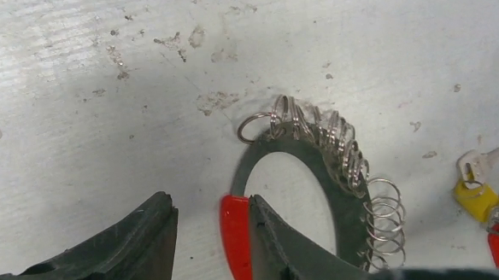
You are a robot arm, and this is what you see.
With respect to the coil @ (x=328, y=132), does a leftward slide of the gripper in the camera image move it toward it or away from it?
away from it

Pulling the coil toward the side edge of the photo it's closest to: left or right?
right

